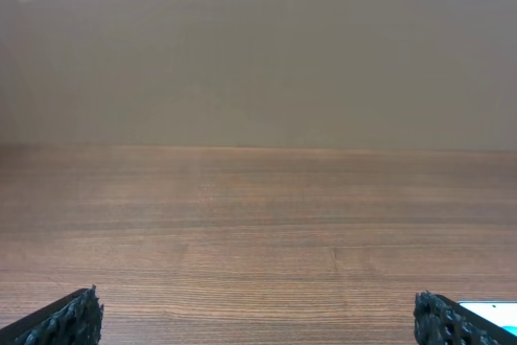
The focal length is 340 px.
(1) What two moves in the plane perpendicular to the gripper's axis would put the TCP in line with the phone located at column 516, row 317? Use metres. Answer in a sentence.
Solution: To center the phone located at column 516, row 317 on the tool axis, the gripper moves 0.220 m right and 0.157 m down.
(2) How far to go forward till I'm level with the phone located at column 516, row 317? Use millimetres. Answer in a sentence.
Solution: Depth-wise, along the approach, the phone located at column 516, row 317 lies in front of the fingers by 143 mm.
